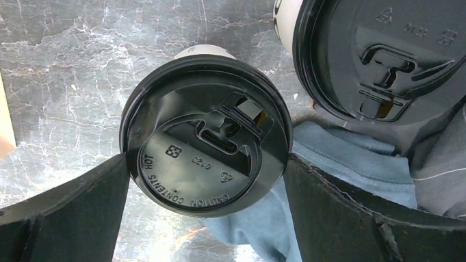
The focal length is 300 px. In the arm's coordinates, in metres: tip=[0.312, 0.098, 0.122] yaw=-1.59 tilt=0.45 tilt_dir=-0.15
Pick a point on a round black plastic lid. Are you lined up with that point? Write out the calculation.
Round black plastic lid: at (206, 128)
Going straight down, the gripper lands at: (205, 159)
Error right in the picture ≈ 0.001 m
Error up in the picture ≈ 0.020 m
Picture right, in the arm's axes = (cos(yaw), sin(yaw)) = (cos(-1.59), sin(-1.59)) = (-0.019, -1.000)
Picture up, in the arm's axes = (-sin(yaw), cos(yaw)) = (1.000, -0.019)
Move = error right × picture right + error up × picture up = 0.001 × (-0.019, -1.000) + 0.020 × (1.000, -0.019) = (0.020, -0.001) m
Target = tip + move = (0.312, 0.098) + (0.020, -0.001) = (0.332, 0.097) m
Length of the move = √(0.020² + (-0.001)²) = 0.02002 m
Lined up (within 0.02 m)? 0.02002 ≥ 0.02, so no
